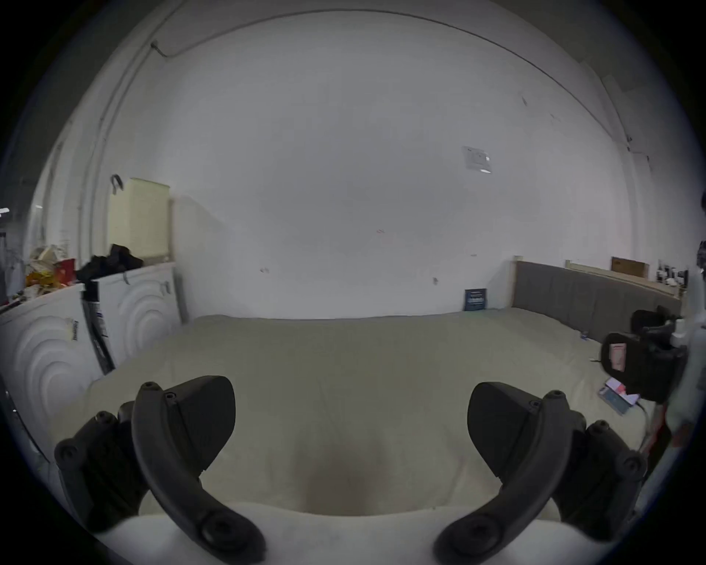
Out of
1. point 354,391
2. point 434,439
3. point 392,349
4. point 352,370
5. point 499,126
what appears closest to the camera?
point 434,439

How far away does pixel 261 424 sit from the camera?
36.7 centimetres

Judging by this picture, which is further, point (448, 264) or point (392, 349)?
point (448, 264)

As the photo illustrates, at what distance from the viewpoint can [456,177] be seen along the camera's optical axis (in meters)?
1.052

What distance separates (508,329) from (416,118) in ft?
4.215

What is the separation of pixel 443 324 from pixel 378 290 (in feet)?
1.301

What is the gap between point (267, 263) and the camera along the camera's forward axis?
1100mm

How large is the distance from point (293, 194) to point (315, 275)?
46.1cm

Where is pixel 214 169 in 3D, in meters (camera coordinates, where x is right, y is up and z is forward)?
(-0.863, 0.706, 0.981)

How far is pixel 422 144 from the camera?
1.011 metres

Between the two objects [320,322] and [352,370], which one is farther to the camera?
[320,322]

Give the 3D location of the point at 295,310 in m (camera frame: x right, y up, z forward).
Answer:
(-0.333, -0.152, 1.151)

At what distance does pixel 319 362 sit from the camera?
650mm

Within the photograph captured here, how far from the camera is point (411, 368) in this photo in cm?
60.4

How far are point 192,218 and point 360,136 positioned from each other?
1136 mm

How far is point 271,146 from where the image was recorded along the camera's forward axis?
983 millimetres

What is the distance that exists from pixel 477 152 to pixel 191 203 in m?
1.871

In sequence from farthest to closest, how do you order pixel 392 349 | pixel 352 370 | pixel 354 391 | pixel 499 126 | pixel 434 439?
pixel 499 126 > pixel 392 349 > pixel 352 370 > pixel 354 391 > pixel 434 439

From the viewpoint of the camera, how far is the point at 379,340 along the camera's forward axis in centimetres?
82.2

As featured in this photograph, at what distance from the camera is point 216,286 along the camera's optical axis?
1105 millimetres

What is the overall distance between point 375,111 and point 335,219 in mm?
734

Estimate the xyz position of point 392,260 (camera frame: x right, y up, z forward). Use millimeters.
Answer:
(211, 126, 1126)

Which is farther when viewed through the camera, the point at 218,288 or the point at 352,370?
the point at 218,288
